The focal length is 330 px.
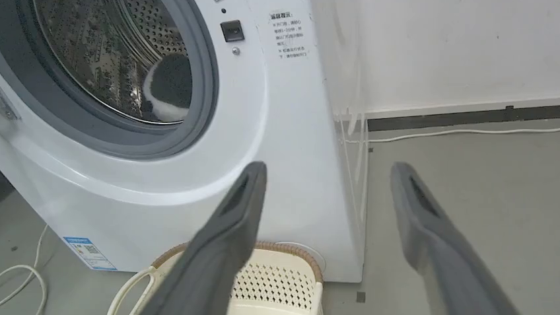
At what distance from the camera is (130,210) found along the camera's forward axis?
0.59 m

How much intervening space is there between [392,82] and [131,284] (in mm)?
743

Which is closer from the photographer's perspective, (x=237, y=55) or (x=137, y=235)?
(x=237, y=55)

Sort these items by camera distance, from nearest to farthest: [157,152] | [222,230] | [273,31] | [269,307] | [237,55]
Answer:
[222,230], [273,31], [237,55], [157,152], [269,307]

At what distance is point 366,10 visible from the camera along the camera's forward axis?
0.77 metres

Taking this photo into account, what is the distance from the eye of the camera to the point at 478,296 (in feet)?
0.20

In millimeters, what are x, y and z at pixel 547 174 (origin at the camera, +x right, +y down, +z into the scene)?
(610, 40, 662)

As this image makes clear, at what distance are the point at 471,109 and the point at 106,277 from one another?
1000 millimetres

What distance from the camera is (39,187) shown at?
0.61 metres

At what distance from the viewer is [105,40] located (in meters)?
0.69

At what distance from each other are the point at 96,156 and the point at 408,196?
22.46 inches

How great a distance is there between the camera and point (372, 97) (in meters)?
0.89

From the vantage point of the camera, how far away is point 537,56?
2.351ft

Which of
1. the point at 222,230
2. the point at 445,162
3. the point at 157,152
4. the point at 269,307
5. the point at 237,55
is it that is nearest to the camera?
the point at 222,230

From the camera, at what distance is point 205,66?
1.300ft

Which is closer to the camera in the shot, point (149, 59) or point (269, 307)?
point (269, 307)

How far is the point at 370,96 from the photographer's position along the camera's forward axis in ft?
2.92

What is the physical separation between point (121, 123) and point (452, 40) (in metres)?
0.75

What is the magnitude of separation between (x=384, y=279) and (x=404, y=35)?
0.58m

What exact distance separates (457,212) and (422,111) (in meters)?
0.33

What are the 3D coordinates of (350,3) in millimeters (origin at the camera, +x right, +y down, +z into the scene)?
(145, -319, 645)

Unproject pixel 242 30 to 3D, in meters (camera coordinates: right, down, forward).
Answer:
(-0.041, -0.141, 0.359)

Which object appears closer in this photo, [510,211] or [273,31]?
[273,31]
